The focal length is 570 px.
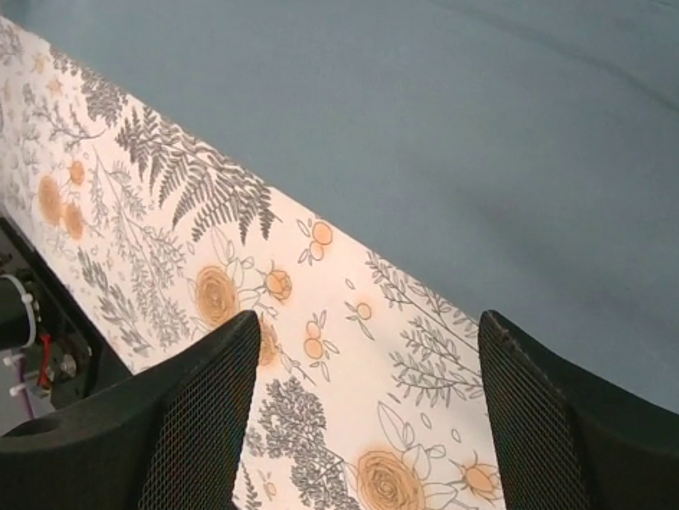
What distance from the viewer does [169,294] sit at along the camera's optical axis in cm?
37.5

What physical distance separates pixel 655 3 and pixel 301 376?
23.1cm

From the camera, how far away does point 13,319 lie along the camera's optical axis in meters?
0.47

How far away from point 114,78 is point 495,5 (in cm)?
27.0

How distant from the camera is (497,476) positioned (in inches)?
9.26

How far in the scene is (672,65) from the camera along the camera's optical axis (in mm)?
169

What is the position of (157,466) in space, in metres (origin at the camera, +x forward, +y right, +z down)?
(0.082, -0.026, 0.030)

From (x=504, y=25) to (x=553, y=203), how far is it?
0.07m

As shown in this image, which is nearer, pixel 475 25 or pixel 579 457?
pixel 579 457

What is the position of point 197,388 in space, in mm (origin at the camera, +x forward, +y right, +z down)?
(99, -24, 23)

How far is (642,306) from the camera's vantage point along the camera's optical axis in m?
0.19

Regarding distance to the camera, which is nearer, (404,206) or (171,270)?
(404,206)

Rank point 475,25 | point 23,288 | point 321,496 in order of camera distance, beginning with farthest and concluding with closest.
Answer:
1. point 23,288
2. point 321,496
3. point 475,25

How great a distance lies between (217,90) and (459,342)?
0.19m

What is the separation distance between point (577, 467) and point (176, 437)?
60 mm

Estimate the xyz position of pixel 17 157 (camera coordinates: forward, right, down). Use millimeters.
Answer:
(496, -275, -83)

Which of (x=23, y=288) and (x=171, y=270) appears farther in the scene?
(x=23, y=288)

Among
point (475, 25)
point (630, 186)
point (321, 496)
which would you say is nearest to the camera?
point (630, 186)

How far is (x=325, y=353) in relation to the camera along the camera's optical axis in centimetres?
29.0

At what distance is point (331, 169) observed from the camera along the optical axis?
268 millimetres

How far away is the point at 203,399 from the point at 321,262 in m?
0.18

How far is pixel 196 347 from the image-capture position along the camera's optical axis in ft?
0.39

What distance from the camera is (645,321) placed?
0.613 ft
